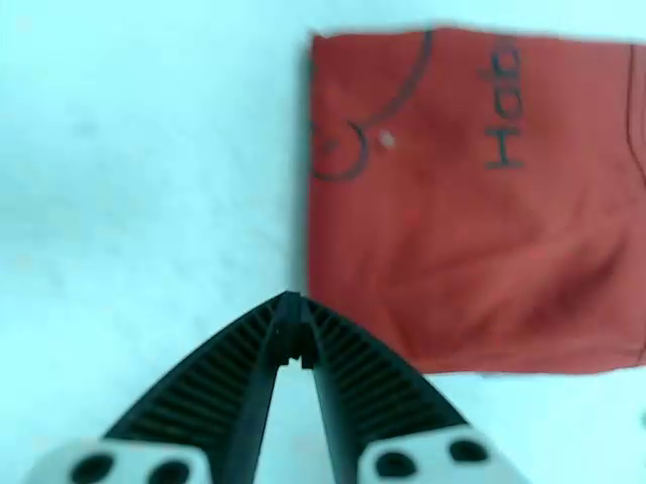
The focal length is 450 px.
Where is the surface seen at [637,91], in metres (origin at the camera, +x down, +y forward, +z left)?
(-0.075, 0.226, -0.156)

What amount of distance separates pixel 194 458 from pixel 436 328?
0.156 meters

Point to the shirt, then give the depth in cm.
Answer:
[464,202], 21.2 cm

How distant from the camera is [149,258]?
0.210 metres

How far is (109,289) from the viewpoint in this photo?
20.9 cm

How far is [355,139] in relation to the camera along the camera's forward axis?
0.205m

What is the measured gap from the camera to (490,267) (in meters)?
0.212

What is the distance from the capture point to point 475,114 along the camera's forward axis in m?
0.209

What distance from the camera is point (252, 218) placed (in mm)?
214

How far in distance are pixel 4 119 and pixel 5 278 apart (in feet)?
0.227

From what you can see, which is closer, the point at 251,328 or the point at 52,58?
the point at 251,328

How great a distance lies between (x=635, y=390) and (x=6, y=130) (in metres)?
0.338

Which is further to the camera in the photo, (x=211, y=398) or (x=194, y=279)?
(x=194, y=279)

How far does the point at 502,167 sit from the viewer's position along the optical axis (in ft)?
0.695

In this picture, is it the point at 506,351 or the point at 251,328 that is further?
the point at 506,351

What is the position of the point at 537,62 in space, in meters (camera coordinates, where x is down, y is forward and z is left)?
(-0.085, 0.215, -0.101)

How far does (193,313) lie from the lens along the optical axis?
0.215m

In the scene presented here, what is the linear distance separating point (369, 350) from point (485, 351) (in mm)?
130
